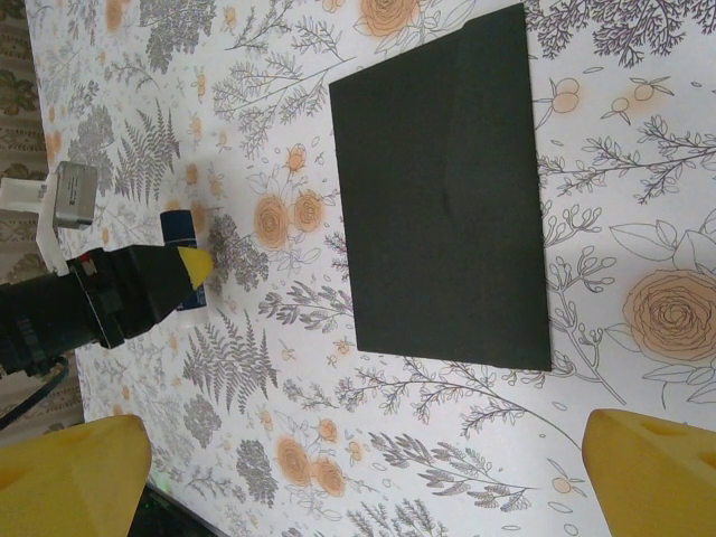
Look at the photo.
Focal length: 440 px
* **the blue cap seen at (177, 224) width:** 25 mm
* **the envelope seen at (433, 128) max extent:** 174 mm
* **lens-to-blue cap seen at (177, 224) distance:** 358 mm
